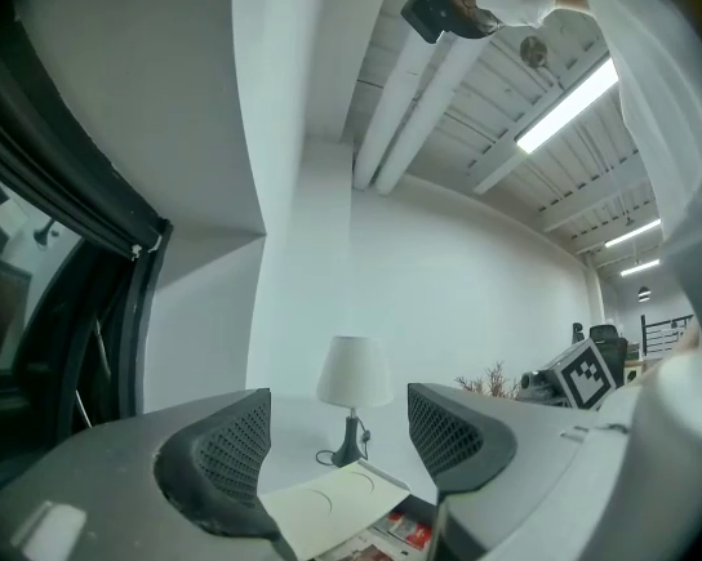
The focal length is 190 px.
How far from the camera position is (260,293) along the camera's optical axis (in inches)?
18.38

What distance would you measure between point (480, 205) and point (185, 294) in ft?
8.69

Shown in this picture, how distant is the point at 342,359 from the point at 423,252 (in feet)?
4.46

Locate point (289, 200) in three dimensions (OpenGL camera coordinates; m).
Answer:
(-0.309, 0.413, -0.928)

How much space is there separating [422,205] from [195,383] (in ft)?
6.47

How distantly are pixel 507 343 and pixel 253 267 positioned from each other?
7.274ft

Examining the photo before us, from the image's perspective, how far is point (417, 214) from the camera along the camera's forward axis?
1681mm

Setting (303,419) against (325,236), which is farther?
(325,236)

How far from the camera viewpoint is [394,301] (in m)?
1.39

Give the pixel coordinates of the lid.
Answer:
(333,508)

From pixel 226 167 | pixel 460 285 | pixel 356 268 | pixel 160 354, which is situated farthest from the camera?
pixel 460 285

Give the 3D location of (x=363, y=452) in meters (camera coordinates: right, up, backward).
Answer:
(0.045, -0.511, -0.467)

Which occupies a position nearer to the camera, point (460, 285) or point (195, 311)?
point (195, 311)

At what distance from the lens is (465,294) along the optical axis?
1585 mm

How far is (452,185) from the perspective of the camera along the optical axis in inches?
73.40

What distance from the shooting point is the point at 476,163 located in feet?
5.73

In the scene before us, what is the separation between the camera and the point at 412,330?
136.3cm

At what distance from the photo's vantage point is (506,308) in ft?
5.57
